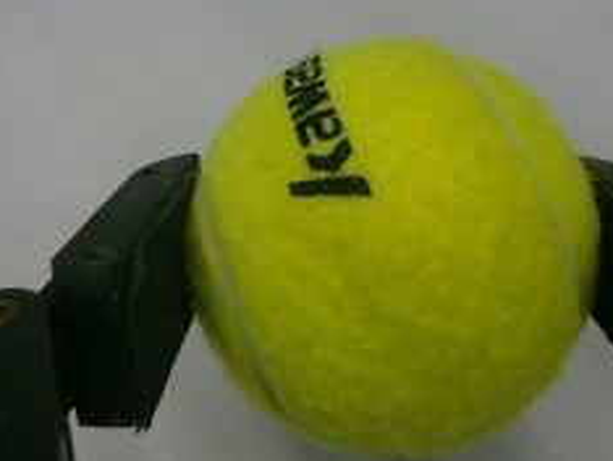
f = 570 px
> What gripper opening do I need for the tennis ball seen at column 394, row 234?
About 5.7 cm.
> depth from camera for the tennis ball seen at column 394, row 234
About 6.8 cm from the camera.
